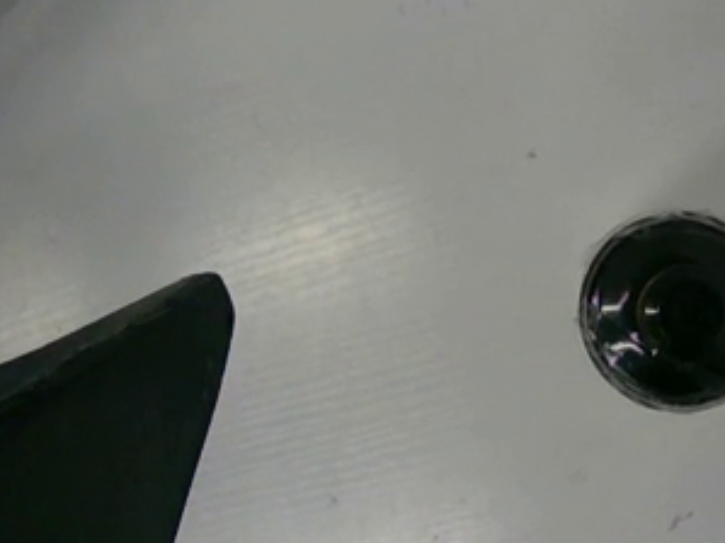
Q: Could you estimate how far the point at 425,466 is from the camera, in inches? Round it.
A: ~15 inches
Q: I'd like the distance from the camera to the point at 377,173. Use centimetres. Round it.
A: ~40 centimetres
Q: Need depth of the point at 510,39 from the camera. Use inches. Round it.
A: ~15 inches
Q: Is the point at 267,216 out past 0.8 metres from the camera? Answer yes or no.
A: No
